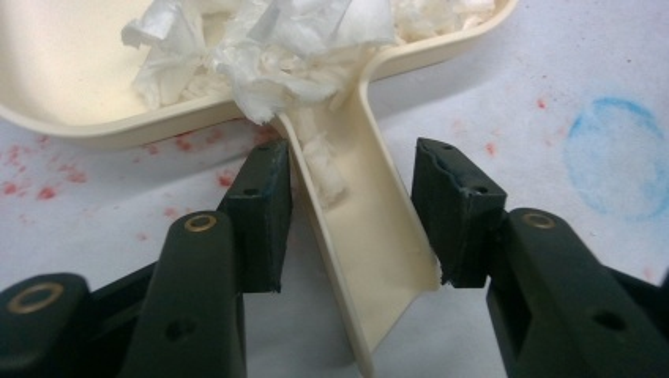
Input: closer to camera: the spot at (x=57, y=334) or the spot at (x=306, y=336)?
Output: the spot at (x=57, y=334)
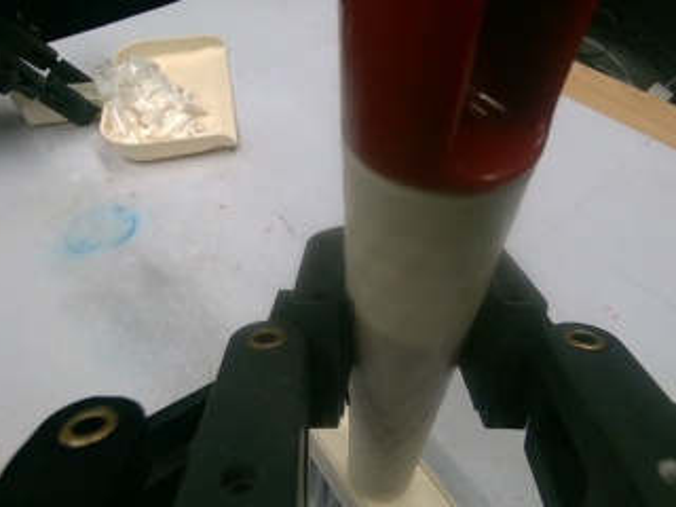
Input: closer to camera: the spot at (x=317, y=55) or the spot at (x=455, y=290)?
Output: the spot at (x=455, y=290)
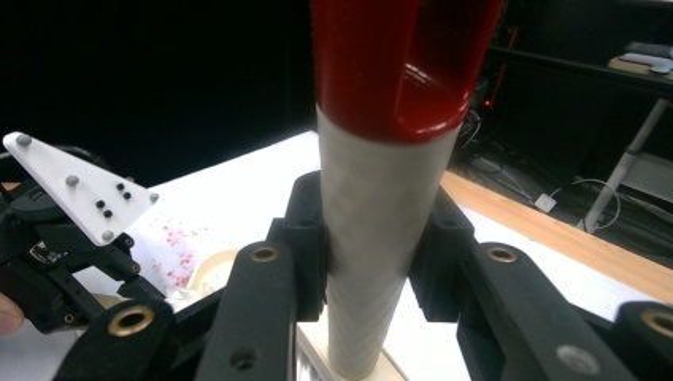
Input: closer to camera: the spot at (x=396, y=353) or the spot at (x=589, y=346)?
Output: the spot at (x=589, y=346)
